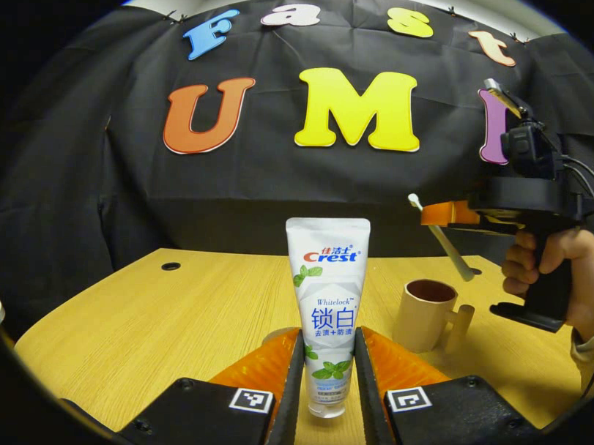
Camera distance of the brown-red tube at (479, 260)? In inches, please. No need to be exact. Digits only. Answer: Not in the image.
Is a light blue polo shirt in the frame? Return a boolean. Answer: False
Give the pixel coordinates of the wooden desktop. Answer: (158, 326)
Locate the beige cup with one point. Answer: (425, 312)
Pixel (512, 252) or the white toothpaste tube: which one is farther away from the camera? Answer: pixel (512, 252)
